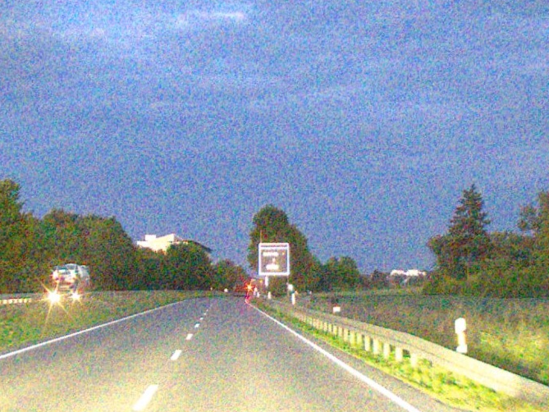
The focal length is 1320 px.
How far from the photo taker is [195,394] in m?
18.8

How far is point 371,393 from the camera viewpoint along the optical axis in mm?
19415

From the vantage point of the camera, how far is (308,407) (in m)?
16.9

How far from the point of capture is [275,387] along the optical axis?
20224 mm

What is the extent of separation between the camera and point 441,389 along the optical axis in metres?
20.2

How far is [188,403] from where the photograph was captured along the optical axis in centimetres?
1725

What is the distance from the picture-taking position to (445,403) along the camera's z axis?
17820mm

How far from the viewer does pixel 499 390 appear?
19.2 metres
